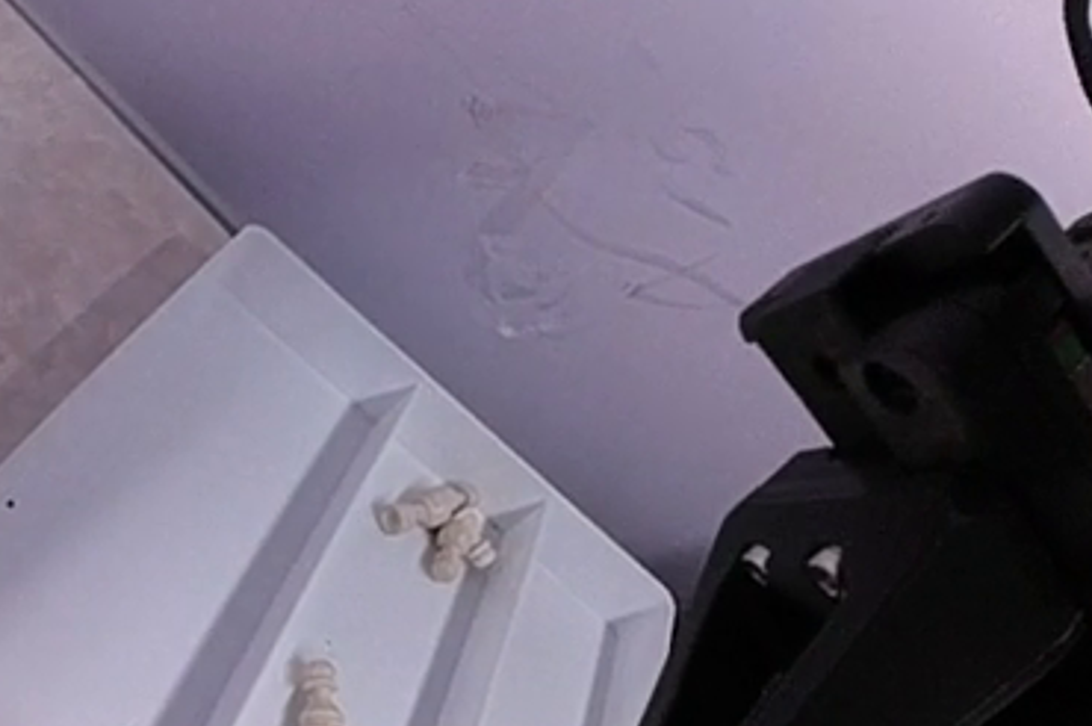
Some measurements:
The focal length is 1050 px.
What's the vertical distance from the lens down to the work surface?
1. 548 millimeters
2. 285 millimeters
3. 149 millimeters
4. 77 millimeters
2.
